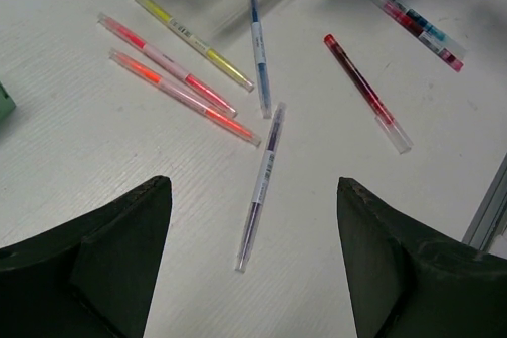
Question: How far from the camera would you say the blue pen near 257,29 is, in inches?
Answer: 15.6

